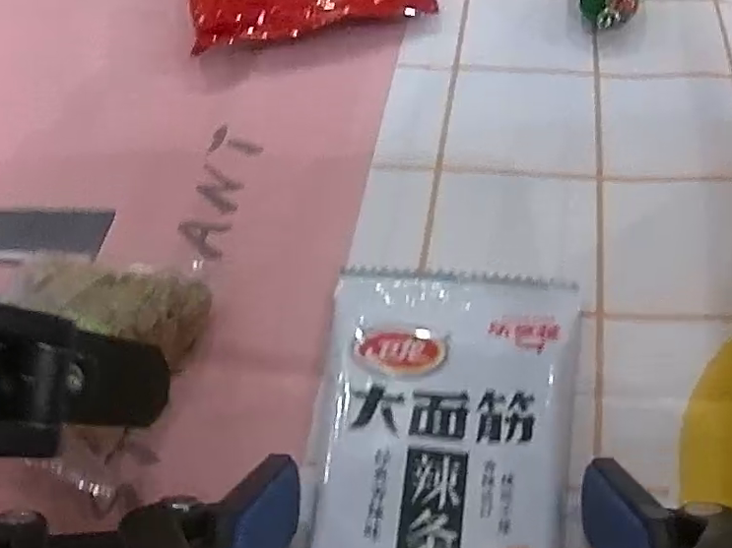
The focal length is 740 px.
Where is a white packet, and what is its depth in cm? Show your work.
Pixel: (445, 408)
Opposite edges: (322, 458), (564, 478)
Apparent size = √((564 - 322)² + (478 - 458)²) = 243 px
Real size ≈ 5.6 cm
Depth = focal length × real size / apparent size = 740 × 5.6 / 243 = 17.1 cm
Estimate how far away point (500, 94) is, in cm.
23.9
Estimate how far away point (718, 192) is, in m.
0.21
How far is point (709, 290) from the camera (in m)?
0.19
